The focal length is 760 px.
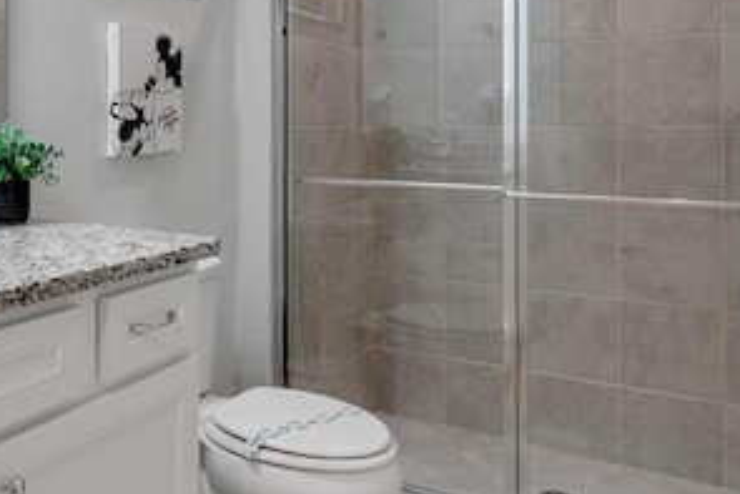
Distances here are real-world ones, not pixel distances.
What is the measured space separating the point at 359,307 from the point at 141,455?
64.7 inches

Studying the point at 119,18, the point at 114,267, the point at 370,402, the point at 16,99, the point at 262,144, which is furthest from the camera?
the point at 370,402

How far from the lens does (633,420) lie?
284cm

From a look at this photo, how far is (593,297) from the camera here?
109 inches

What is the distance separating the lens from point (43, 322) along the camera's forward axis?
103 cm

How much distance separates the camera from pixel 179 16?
210 cm

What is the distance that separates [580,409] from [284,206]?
1186 mm

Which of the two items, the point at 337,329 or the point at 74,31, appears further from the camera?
the point at 337,329

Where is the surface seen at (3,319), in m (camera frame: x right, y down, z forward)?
(-0.49, 0.10, 0.97)

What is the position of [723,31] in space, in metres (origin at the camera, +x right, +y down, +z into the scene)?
(1.03, -0.66, 2.48)

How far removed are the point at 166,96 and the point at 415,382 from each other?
143cm

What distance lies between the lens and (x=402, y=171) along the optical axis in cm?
270

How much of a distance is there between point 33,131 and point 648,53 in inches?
75.9

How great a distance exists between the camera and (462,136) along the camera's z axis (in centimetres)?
256

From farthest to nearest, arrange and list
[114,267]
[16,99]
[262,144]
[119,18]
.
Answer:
1. [262,144]
2. [119,18]
3. [16,99]
4. [114,267]

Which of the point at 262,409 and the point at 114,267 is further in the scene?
the point at 262,409

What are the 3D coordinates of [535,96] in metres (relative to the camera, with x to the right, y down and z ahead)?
(0.48, -0.47, 2.42)

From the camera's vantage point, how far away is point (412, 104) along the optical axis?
8.70ft

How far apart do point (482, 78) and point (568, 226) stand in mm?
554

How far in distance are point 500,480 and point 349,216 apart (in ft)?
3.05

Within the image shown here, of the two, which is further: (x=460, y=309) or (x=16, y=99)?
(x=460, y=309)

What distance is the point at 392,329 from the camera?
2.91 m

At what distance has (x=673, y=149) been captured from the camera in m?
2.59
